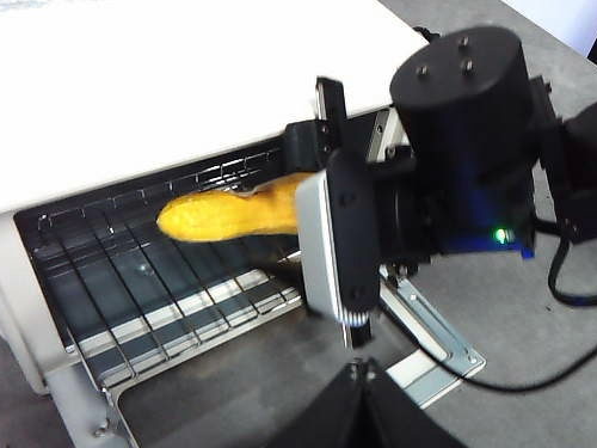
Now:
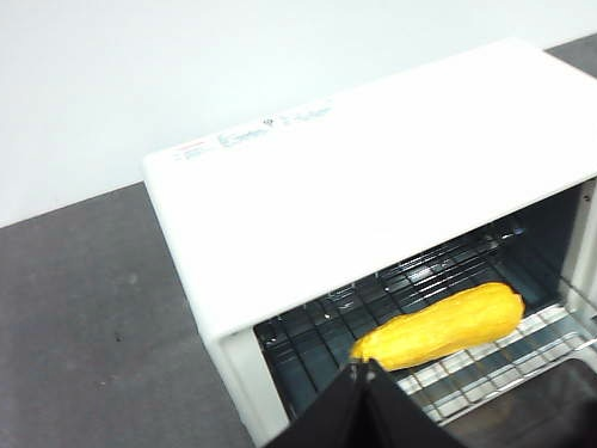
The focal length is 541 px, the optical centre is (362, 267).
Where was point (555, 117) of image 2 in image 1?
[359, 46]
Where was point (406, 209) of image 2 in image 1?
[204, 111]
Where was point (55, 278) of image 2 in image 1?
out of view
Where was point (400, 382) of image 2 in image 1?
[191, 296]
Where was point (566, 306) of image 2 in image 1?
hidden
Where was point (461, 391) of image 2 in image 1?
[253, 306]
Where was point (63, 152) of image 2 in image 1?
out of view
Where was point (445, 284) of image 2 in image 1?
hidden
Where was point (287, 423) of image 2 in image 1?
[57, 334]
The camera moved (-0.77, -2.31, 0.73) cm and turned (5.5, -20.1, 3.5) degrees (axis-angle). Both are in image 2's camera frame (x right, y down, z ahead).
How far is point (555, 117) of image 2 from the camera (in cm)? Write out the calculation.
Match in image 1: (359, 46)
Lens distortion: small
Corrected for the turn = (359, 46) rotated by (-5.5, 20.1, -3.5) degrees = (540, 89)
Parallax in y = 89 - 117 = -28 px
Pixels from centre = 89 - 267 = -178 px
Depth = (focal length * move down - pixels from centre * move ahead) / parallax = (541 * (-2.31) - (-178) * 0.73) / (-28) = (-1249.71 - (-129.94)) / (-28) = -1119.77 / (-28) = 40.0 cm
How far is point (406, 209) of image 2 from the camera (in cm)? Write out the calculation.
Match in image 1: (204, 111)
Lens distortion: small
Corrected for the turn = (204, 111) rotated by (-5.5, 20.1, -3.5) degrees = (392, 175)
Parallax in y = 175 - 209 = -34 px
Pixels from centre = 175 - 267 = -92 px
Depth = (focal length * move down - pixels from centre * move ahead) / parallax = (541 * (-2.31) - (-92) * 0.73) / (-34) = (-1249.71 - (-67.16)) / (-34) = -1182.55 / (-34) = 34.8 cm
